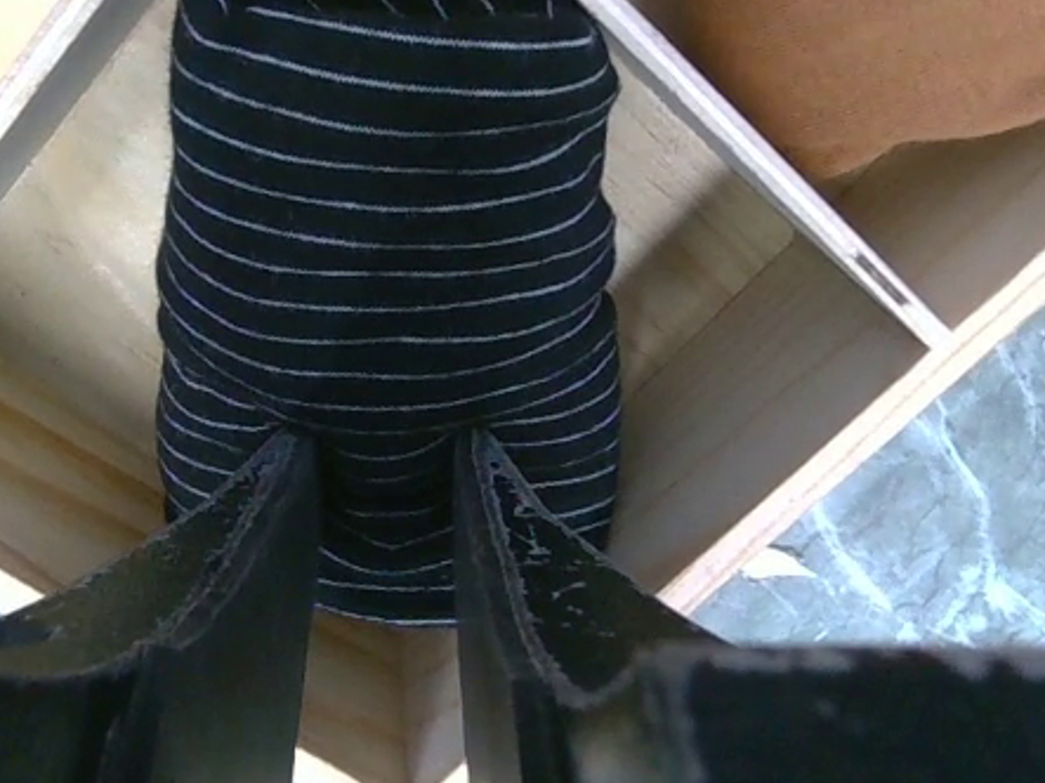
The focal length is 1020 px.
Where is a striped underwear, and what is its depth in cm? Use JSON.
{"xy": [392, 83], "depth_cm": 10.9}
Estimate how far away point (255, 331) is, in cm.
12.2
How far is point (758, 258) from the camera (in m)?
0.176
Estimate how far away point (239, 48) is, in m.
0.110
